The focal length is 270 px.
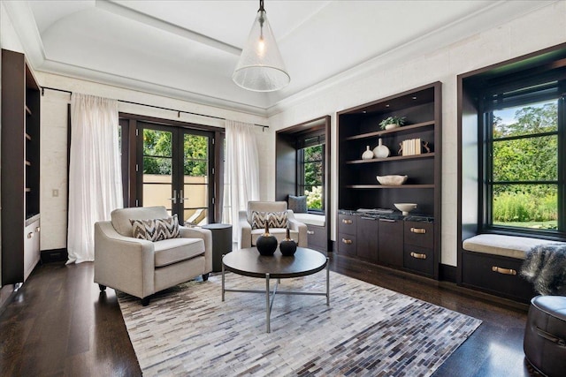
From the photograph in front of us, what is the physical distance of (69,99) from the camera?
13.5 feet

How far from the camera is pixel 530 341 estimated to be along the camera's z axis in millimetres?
1747

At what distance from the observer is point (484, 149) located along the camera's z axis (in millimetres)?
3389

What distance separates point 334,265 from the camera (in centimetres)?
389

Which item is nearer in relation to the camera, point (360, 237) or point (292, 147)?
point (360, 237)

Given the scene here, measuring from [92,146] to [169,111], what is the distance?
4.61 ft

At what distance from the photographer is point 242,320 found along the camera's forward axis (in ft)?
7.42

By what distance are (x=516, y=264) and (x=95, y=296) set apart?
413 cm

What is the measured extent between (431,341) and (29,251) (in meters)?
4.21

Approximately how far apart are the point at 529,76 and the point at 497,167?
1043 millimetres

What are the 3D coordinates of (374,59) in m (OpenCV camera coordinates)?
(1.27, -1.79, 3.80)

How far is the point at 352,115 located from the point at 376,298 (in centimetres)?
303

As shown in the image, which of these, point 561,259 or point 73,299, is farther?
point 73,299

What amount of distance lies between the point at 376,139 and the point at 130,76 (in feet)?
13.4

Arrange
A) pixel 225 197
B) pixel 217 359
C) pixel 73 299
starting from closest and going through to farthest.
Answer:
pixel 217 359 < pixel 73 299 < pixel 225 197

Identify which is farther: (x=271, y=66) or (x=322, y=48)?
(x=322, y=48)

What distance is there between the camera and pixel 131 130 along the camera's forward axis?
4.62 meters

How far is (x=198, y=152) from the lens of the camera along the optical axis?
5.44 metres

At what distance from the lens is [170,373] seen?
1614 mm

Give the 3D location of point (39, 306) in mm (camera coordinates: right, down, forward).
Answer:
(-2220, 1080, 2502)

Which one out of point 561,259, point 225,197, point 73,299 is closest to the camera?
point 561,259

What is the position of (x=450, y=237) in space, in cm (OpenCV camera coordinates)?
(196, 57, 321)

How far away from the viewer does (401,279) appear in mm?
3328
